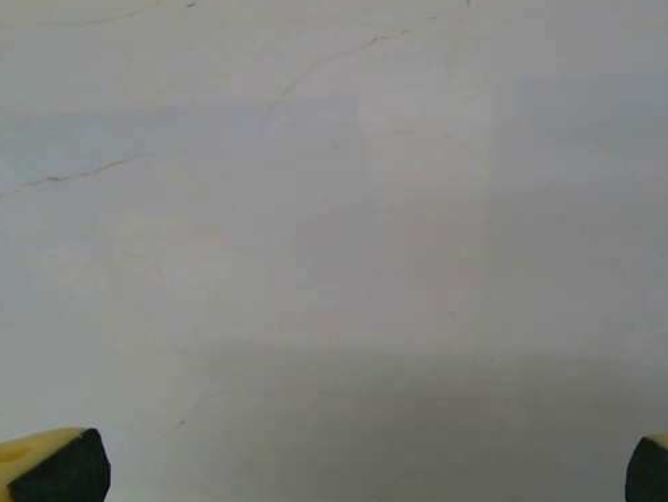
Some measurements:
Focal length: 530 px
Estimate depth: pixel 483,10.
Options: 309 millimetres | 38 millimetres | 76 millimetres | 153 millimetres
309 millimetres
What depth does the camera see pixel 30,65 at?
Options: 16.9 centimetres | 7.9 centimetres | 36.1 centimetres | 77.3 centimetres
36.1 centimetres
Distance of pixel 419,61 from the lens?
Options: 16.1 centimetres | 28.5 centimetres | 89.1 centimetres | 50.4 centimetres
28.5 centimetres
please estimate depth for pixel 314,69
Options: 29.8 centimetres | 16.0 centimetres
29.8 centimetres
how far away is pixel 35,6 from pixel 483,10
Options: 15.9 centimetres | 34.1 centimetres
34.1 centimetres
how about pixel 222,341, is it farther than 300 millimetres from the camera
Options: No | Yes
No
